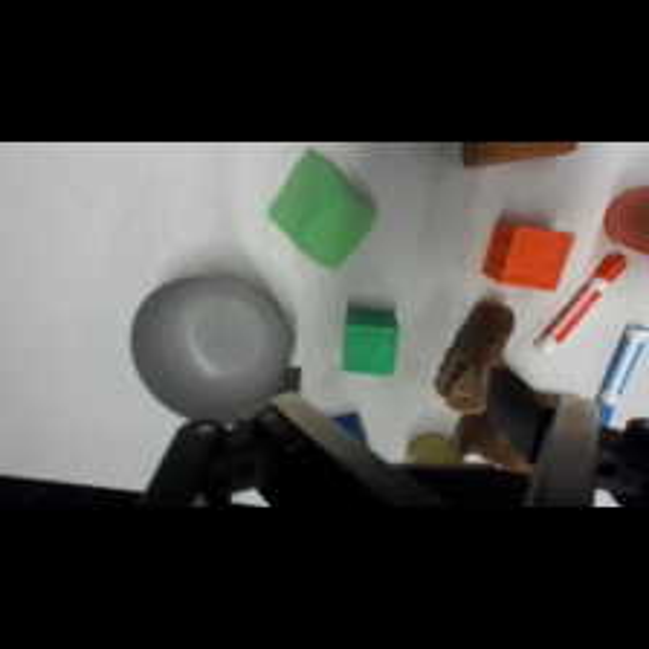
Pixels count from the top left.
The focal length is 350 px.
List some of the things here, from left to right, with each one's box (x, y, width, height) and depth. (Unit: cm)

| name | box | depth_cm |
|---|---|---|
| gray bowl | [130, 278, 160, 145] | 44.4 |
| green cube block | [269, 151, 108, 116] | 33.8 |
| blue cube block | [333, 414, 35, 32] | 45.6 |
| green cube block | [342, 310, 58, 67] | 37.1 |
| yellow round object | [409, 435, 55, 31] | 43.8 |
| brown stuffed toy | [435, 304, 81, 110] | 38.0 |
| orange cube block | [484, 223, 90, 70] | 33.2 |
| red marker | [536, 255, 93, 98] | 36.5 |
| blue marker | [600, 324, 49, 102] | 40.4 |

